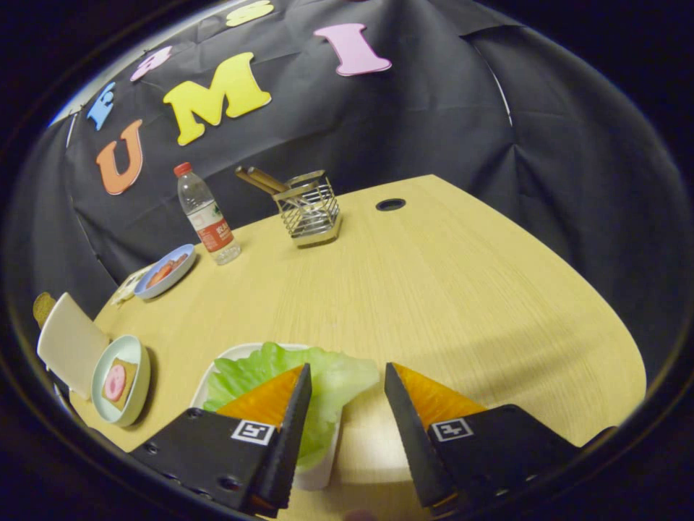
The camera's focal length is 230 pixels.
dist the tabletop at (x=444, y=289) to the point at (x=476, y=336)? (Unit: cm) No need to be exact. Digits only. 7
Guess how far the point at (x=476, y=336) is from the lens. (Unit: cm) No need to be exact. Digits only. 16
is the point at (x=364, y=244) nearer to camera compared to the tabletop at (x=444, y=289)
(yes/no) no
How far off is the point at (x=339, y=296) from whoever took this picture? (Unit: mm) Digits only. 249
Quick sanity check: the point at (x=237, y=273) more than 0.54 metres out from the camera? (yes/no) no
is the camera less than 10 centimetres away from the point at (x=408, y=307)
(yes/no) no
